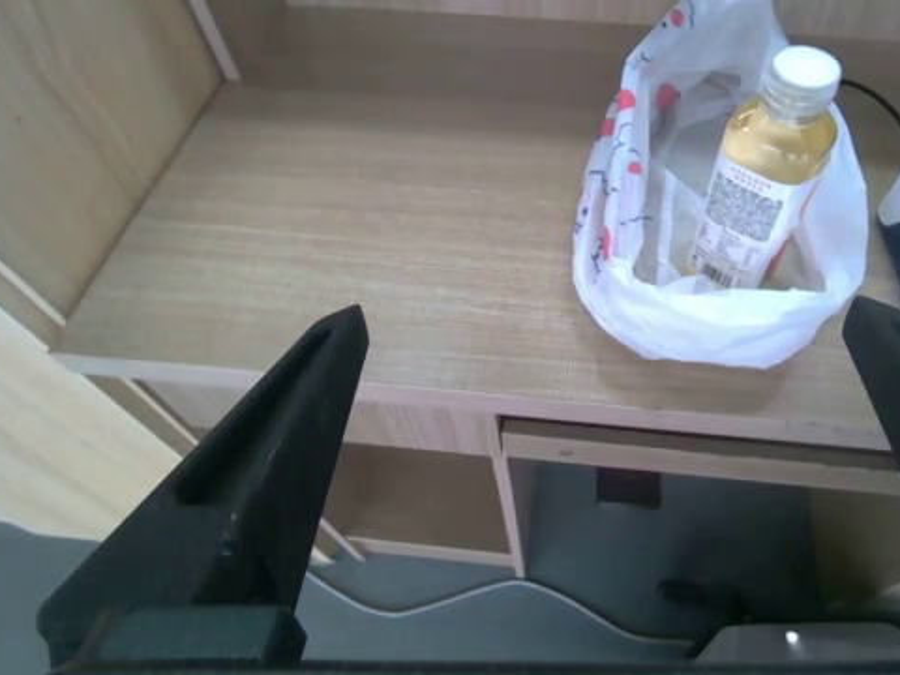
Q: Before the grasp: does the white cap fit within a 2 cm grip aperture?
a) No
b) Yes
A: a)
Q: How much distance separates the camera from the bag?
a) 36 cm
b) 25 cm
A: a)
